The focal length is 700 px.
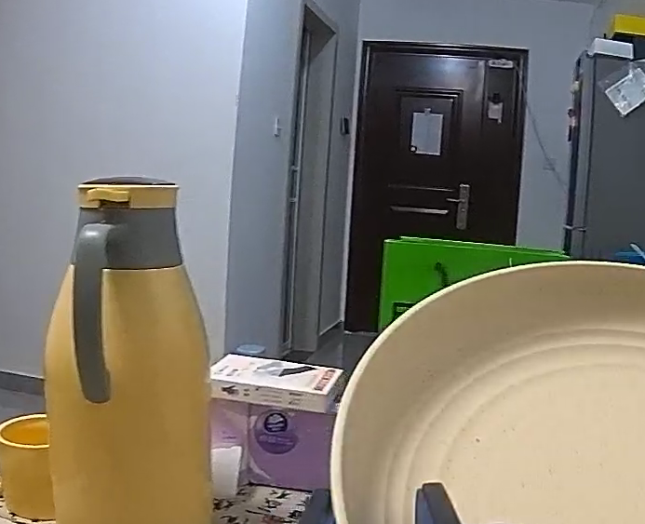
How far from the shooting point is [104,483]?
0.506 meters

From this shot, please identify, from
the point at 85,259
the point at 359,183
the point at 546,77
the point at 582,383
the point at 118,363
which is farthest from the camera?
the point at 359,183

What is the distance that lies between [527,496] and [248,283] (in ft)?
10.328

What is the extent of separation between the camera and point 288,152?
3799 mm

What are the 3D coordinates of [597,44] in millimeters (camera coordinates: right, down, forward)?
(1278, -1064, 3020)

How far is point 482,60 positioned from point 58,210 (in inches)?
127.10

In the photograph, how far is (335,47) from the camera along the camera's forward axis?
4.501 metres

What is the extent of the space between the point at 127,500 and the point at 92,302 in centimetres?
16.6

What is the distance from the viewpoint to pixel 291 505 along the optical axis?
0.686 m

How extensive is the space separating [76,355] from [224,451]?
0.906 feet

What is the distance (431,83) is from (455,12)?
22.72 inches

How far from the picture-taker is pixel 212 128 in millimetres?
2963

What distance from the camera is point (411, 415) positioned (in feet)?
0.626

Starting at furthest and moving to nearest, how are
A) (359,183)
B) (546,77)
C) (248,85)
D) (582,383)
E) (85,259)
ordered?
(359,183)
(546,77)
(248,85)
(85,259)
(582,383)

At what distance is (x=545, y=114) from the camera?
481.4 centimetres

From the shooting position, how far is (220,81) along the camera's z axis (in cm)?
293.8

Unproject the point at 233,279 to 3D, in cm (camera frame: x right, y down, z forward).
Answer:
(-39.9, 7.6, 309.8)

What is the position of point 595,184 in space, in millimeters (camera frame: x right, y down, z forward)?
(1264, -381, 3072)

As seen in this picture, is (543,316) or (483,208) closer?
(543,316)

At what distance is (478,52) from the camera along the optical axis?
4892mm

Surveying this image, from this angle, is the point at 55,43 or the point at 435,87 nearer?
the point at 55,43

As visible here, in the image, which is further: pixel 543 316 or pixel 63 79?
pixel 63 79

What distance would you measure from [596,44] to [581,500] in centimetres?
329.0
